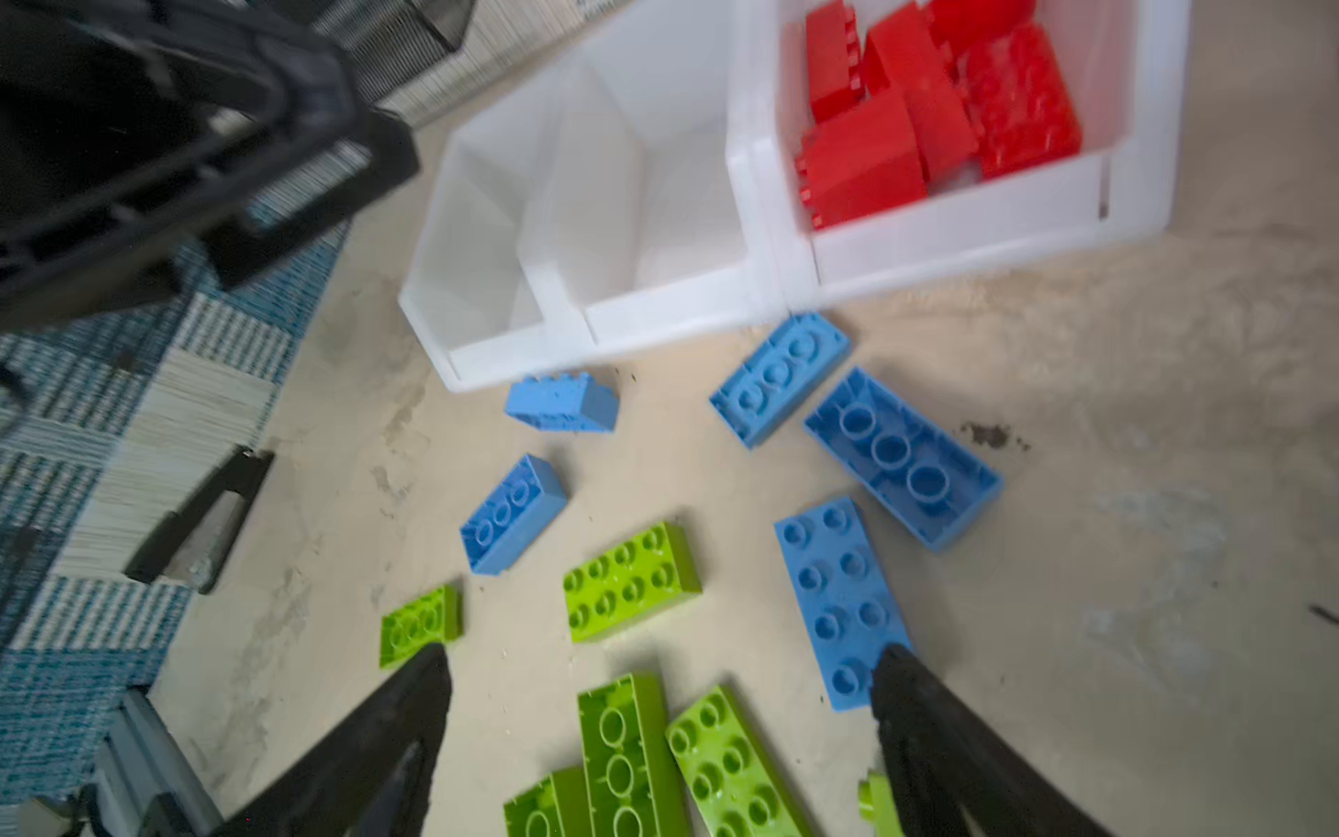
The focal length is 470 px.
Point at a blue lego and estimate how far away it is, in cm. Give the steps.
Position in the image: (834, 579)
Edge pixels: (803, 618), (890, 590)
Apparent size = sqrt((890 - 803)**2 + (618 - 590)**2) = 91 px
True size ~ 3.2 cm
Depth = focal length * true size / apparent size = 470 * 3.2 / 91 = 16.5 cm
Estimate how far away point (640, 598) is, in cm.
21.0
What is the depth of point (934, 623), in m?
0.168
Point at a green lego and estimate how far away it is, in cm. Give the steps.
Position in the image: (623, 754)
Edge pixels: (584, 760), (669, 753)
Apparent size = sqrt((669 - 584)**2 + (760 - 753)**2) = 85 px
True size ~ 3.7 cm
Depth = focal length * true size / apparent size = 470 * 3.7 / 85 = 20.5 cm
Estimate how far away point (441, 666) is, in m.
0.092
